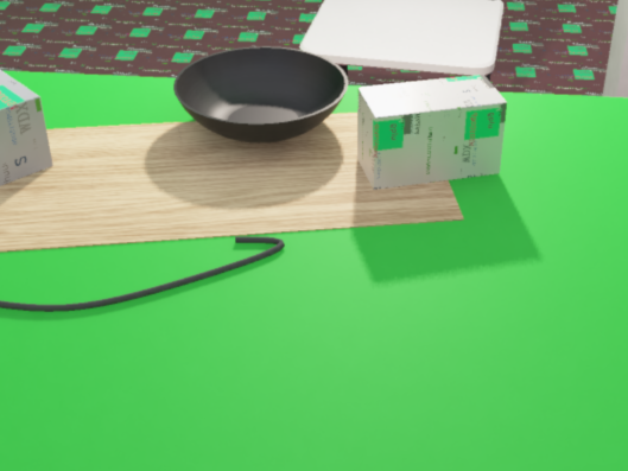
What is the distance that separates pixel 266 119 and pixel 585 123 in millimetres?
337

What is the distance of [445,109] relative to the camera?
0.93 meters

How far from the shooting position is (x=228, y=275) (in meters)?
0.85

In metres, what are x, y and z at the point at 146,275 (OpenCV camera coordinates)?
(-0.139, 0.034, 0.856)

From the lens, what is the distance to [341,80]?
105.9 centimetres

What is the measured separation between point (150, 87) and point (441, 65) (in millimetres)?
1198

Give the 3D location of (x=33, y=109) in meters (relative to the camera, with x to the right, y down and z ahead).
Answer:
(-0.259, -0.117, 0.961)

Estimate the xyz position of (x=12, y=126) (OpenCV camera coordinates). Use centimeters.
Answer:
(-27.6, -10.0, 95.4)

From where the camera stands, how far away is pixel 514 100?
1.11 metres

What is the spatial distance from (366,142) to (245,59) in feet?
0.73

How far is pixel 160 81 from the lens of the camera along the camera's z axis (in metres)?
1.16

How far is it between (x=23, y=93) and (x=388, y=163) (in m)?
0.35

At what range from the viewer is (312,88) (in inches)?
43.10

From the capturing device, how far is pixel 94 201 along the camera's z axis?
0.95 m

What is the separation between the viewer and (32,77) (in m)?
1.17

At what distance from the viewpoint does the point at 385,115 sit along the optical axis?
3.013 feet

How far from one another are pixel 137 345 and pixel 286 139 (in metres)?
0.31
